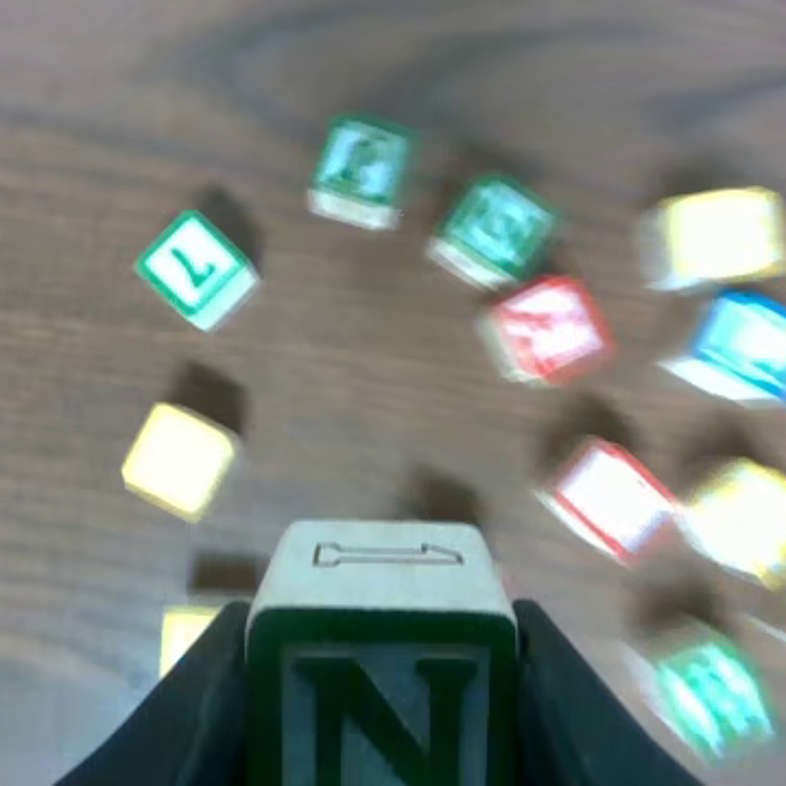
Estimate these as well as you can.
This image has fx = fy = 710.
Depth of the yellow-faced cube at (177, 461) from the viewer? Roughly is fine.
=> About 25cm.
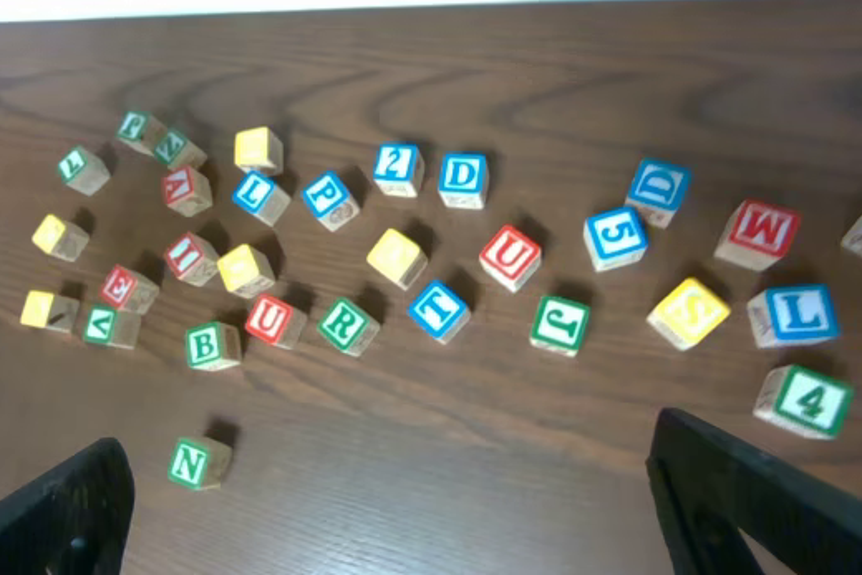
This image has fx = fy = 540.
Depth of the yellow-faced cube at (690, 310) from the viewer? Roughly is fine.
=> About 32cm.
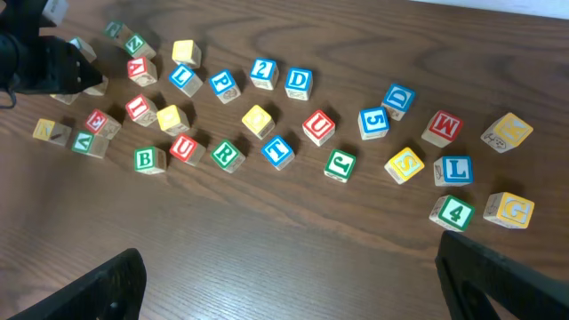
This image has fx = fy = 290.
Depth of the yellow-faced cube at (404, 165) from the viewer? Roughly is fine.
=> About 33cm.
